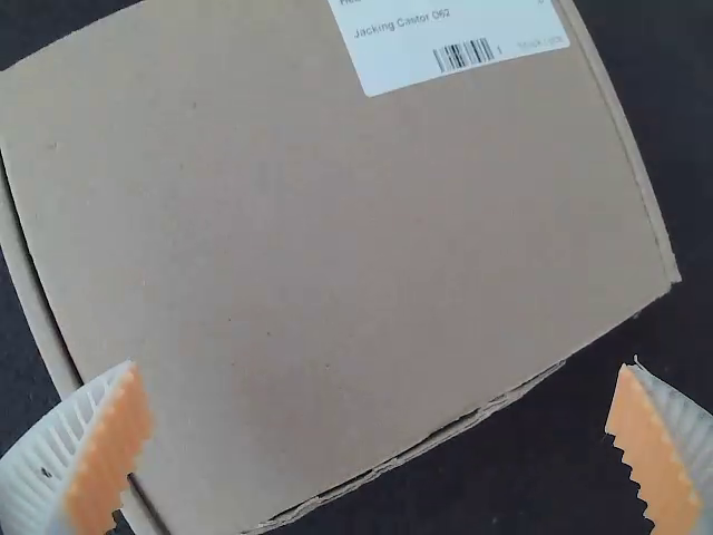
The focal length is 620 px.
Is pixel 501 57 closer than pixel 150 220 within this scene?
No

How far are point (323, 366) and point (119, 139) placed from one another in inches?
2.95

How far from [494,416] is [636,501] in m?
0.10

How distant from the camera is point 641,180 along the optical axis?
17.3cm

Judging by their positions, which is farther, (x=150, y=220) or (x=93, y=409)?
(x=150, y=220)

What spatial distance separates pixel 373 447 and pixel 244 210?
0.07 metres

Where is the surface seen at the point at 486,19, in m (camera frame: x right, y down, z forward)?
(0.030, -0.076, 0.164)

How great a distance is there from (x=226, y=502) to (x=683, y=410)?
10.6 cm

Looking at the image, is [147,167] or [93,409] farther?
[147,167]

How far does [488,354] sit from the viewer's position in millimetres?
155

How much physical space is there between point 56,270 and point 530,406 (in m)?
0.20

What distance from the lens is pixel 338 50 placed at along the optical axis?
15.1cm

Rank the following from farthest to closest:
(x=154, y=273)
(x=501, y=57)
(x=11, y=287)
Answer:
1. (x=11, y=287)
2. (x=501, y=57)
3. (x=154, y=273)

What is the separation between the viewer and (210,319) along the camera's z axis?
138 millimetres

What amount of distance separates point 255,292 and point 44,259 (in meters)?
0.06

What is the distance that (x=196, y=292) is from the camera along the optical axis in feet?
0.45

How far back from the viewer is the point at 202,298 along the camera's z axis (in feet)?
0.45

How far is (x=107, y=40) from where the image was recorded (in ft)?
0.44

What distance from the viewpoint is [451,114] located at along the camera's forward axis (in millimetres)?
158

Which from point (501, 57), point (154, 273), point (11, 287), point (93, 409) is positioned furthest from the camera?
point (11, 287)

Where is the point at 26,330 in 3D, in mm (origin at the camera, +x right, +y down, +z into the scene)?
(-142, 21, 204)

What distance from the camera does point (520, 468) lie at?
25.8cm

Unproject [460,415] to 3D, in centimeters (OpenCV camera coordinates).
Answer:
(1.9, 3.5, 15.3)
